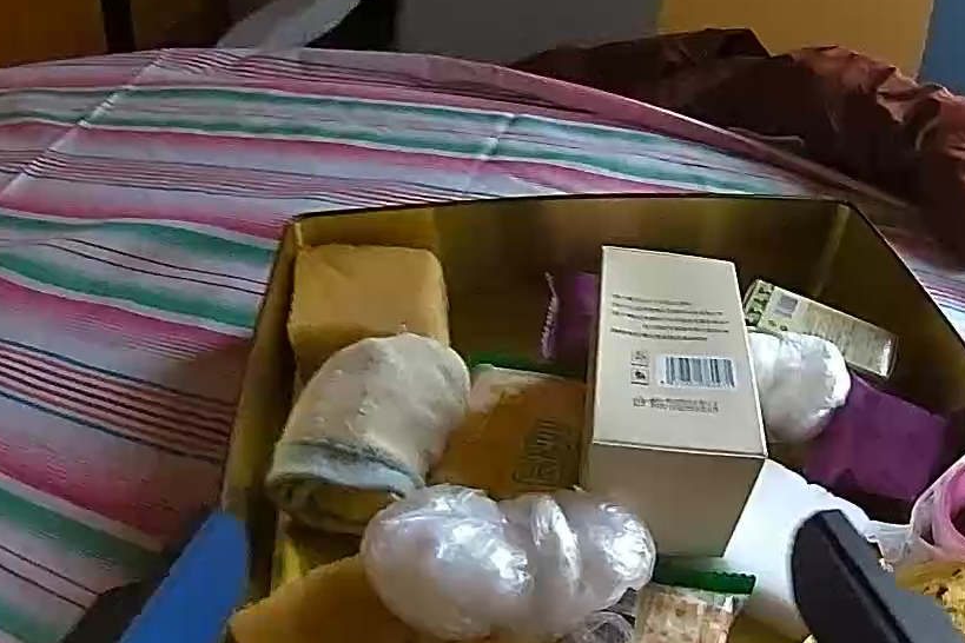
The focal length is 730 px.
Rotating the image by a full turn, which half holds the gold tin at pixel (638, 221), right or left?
right

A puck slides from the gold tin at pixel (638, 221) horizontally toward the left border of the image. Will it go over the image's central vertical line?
yes

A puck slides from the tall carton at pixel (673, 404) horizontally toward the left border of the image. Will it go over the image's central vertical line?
yes

